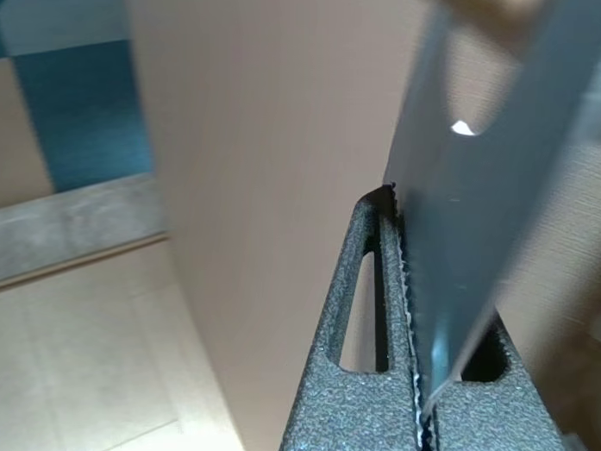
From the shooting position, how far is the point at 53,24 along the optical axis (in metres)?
2.020

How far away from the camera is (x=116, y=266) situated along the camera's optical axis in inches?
51.54

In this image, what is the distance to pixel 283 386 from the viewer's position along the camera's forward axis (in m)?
0.556

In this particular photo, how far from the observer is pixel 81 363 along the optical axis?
3.736ft

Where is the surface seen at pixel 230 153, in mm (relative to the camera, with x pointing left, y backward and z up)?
(63, -502, 65)

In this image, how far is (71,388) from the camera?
3.611 feet

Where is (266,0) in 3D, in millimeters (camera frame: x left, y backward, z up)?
(19, -319, 127)

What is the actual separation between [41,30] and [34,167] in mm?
729

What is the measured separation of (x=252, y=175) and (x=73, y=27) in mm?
1862

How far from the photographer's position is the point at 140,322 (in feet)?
3.960

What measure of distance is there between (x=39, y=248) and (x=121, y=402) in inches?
17.52

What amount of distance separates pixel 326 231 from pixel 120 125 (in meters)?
1.471

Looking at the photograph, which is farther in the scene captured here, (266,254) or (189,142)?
(189,142)

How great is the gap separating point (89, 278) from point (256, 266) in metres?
0.880

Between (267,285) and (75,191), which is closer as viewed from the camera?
(267,285)

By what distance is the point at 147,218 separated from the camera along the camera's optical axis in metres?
1.396

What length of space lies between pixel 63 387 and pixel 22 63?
119.5cm

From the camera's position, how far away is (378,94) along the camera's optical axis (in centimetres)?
22.4

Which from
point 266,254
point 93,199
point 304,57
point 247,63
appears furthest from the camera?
point 93,199

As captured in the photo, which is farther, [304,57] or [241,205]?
[241,205]

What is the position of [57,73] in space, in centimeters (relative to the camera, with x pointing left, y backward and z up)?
(76.6, -181.5, 47.8)

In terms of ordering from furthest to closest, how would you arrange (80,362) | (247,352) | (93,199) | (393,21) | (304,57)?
(93,199), (80,362), (247,352), (304,57), (393,21)

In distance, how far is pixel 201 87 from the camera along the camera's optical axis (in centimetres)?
54.6
